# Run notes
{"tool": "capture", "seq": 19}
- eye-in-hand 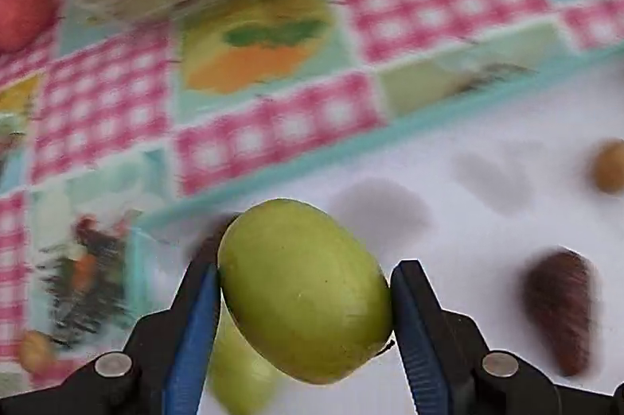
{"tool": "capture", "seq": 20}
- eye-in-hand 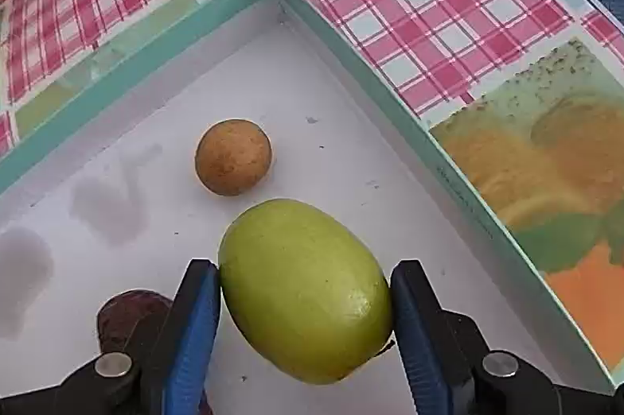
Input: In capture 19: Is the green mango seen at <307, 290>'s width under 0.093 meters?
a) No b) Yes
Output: b
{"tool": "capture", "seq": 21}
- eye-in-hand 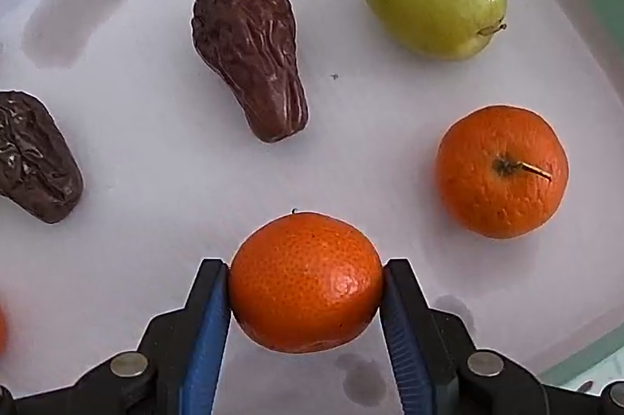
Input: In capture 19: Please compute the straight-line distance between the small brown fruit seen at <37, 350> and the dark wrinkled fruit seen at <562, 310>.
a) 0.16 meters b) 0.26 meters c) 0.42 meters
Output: b
